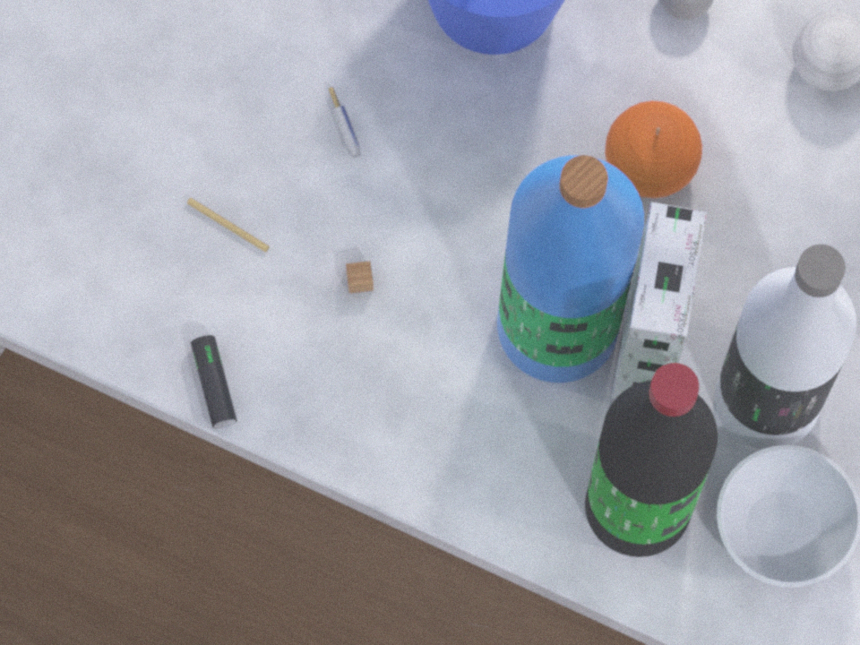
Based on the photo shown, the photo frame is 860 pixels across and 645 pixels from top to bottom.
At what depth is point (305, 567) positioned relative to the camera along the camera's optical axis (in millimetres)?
3304

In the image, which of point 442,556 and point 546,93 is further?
point 442,556

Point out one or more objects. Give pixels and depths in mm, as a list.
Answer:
- plug (345, 126): 2423 mm
- bottle (651, 463): 2143 mm

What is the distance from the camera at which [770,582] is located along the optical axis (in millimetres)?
2296

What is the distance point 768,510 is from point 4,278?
0.57 metres

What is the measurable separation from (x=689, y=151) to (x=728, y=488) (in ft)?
0.80

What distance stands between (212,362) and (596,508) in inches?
11.61

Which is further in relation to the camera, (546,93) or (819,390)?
(546,93)

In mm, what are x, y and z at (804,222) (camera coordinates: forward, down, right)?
(2418, -73, 273)

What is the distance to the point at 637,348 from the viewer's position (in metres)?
2.24

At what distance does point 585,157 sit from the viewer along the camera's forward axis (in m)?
2.10

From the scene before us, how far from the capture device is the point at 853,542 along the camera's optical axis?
90.78 inches

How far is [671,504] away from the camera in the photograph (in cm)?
220.3

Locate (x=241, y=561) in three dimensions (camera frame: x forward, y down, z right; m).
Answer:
(3.304, 0.238, -0.188)

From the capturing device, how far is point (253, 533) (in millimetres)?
3313

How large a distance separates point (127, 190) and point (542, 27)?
0.32 m

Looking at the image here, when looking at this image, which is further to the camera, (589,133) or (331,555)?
(331,555)

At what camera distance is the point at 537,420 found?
2370 millimetres
